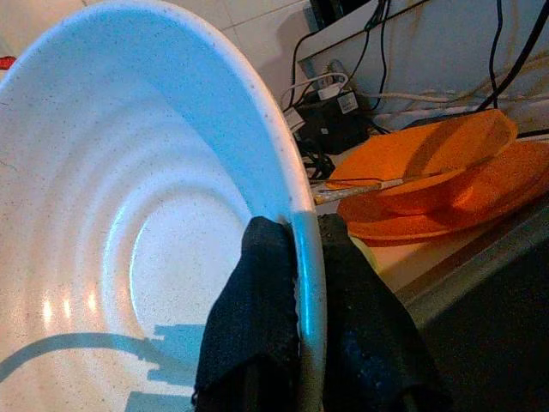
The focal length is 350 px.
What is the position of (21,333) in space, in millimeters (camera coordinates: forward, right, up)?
(151, -111, -58)

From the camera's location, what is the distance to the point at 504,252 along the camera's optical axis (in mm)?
283

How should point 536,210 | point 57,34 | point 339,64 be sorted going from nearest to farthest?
point 57,34 < point 536,210 < point 339,64

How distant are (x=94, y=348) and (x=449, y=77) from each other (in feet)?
1.780

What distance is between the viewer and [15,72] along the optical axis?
0.407 feet

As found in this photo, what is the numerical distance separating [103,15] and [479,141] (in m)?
0.390

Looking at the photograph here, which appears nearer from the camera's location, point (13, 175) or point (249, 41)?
point (13, 175)

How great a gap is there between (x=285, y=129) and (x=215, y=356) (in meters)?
0.043

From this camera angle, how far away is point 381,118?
26.84 inches

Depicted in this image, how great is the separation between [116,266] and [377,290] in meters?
0.132

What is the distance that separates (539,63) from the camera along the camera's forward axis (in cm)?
39.0

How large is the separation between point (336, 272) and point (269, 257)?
13 mm

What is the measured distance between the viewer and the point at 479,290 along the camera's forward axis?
269mm

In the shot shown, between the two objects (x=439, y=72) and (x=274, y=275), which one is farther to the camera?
(x=439, y=72)

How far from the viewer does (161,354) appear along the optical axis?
0.141 meters

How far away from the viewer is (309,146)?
2.375 ft

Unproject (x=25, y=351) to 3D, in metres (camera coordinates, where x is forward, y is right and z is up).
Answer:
(0.148, -0.107, -0.065)

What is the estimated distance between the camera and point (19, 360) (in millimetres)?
147

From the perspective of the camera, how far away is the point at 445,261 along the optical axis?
297 mm

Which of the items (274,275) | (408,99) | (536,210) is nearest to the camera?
(274,275)

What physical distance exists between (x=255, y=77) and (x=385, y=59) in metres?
0.613

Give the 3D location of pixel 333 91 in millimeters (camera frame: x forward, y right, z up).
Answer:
(697, 118, 220)

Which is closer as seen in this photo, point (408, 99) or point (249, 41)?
point (408, 99)
